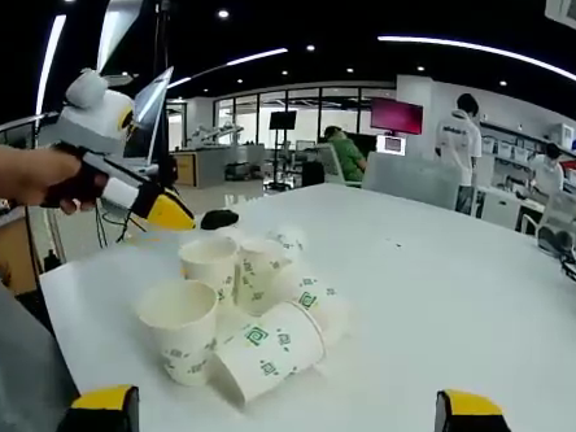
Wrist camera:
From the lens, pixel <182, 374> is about 20.6 centimeters away.
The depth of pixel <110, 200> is 22.4 centimeters.
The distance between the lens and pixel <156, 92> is 58.4 centimeters.
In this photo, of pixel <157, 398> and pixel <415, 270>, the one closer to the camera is pixel <157, 398>.
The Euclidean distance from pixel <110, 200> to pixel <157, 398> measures 19.4 centimeters.
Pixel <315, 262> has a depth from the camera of 48.3 centimeters.
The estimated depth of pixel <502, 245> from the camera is 65.0 centimeters.
